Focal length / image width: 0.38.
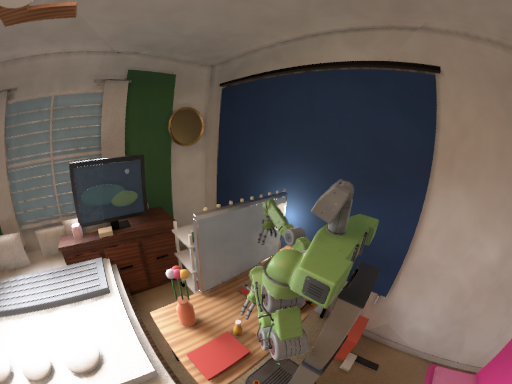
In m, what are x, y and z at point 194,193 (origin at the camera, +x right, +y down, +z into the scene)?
(-1.024, 0.025, 3.137)

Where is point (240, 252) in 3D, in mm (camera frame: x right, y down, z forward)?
(-121, 473, 1472)

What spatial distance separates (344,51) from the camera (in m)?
1.33

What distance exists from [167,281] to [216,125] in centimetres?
233.9

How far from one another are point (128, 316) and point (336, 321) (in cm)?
148.0

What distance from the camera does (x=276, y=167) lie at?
6.755 ft

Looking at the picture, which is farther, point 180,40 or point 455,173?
point 180,40

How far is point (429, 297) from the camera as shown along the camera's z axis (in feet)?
3.48

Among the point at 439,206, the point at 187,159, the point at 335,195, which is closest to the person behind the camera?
the point at 335,195

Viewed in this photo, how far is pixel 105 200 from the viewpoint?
1.61m

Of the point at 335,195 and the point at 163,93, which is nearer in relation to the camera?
the point at 335,195

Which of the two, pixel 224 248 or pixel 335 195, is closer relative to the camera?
pixel 335 195

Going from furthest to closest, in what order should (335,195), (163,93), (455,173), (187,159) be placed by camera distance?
1. (187,159)
2. (163,93)
3. (455,173)
4. (335,195)

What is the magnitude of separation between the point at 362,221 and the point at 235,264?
1.08 meters

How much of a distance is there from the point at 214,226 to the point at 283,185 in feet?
3.36

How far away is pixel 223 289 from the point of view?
1369 millimetres

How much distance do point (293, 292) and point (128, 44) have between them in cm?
281.4

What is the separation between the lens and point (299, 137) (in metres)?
1.80

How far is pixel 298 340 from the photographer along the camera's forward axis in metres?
0.44

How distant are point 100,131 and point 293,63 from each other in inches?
94.22

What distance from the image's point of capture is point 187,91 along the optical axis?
255.8 cm

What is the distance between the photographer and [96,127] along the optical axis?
1730 mm

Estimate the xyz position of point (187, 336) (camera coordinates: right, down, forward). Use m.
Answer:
(-0.415, 0.876, 0.904)
